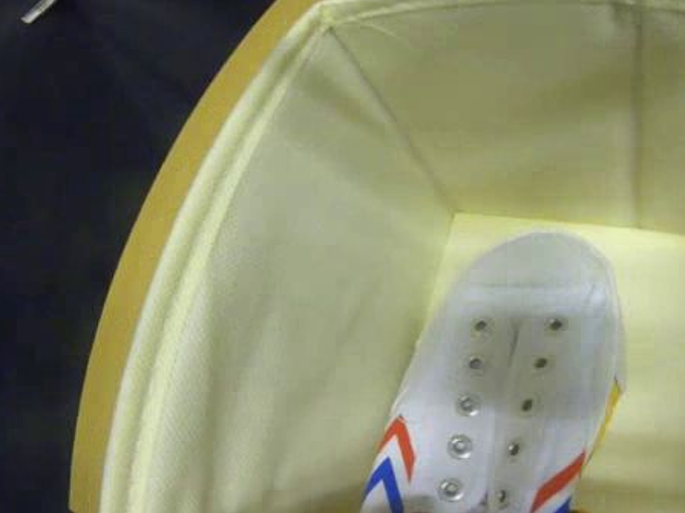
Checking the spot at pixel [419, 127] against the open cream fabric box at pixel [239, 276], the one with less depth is the open cream fabric box at pixel [239, 276].
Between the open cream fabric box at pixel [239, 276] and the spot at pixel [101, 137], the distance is 0.824 meters.
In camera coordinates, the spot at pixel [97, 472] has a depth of 0.397 meters.
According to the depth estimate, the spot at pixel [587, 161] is 0.180 meters from the camera.
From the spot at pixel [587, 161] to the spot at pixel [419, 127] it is 0.069 meters.
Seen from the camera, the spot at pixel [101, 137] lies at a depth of 0.803 meters.
